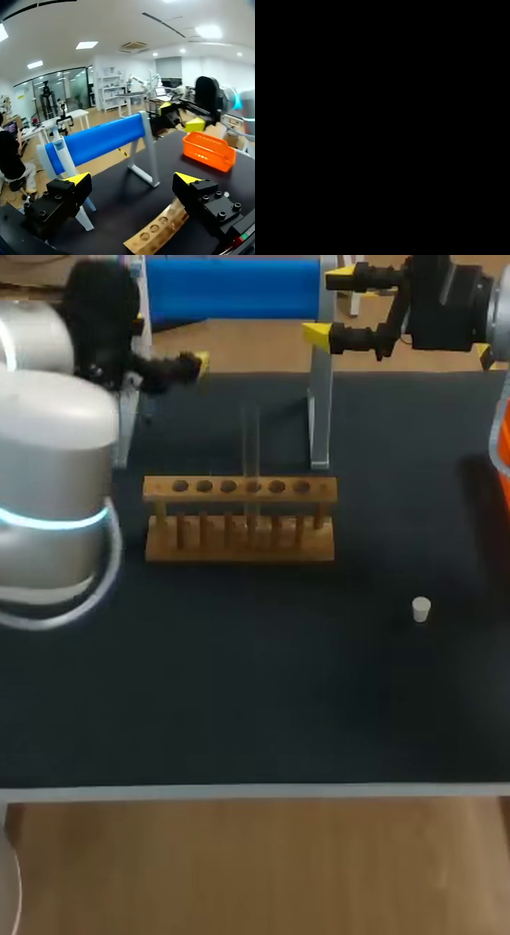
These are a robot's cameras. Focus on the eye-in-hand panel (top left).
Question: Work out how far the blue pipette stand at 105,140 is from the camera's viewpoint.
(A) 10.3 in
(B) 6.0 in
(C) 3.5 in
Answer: A

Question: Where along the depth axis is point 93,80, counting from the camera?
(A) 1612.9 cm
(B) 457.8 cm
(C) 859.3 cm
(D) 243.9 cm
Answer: B

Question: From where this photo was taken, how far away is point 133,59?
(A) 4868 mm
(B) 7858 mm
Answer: A

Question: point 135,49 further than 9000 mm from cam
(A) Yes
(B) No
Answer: B

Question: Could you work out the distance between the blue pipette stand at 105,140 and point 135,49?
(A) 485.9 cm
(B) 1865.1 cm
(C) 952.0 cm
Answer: A

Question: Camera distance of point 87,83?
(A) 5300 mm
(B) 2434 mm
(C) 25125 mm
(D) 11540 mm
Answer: A

